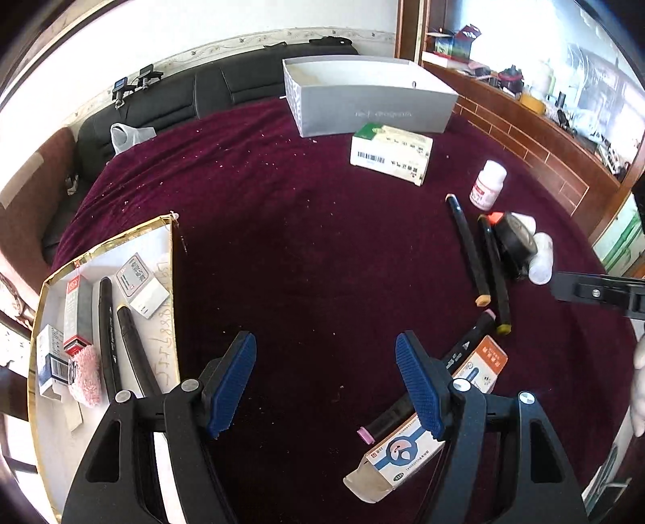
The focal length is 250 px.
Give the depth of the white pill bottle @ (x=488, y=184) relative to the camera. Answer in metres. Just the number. 0.23
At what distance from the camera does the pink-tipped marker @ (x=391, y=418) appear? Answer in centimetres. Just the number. 12
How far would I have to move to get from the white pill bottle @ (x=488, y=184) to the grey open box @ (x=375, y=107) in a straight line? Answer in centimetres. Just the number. 21
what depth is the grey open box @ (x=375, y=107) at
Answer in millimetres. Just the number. 317
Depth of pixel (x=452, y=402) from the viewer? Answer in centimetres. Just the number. 7
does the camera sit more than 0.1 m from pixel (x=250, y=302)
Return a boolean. true
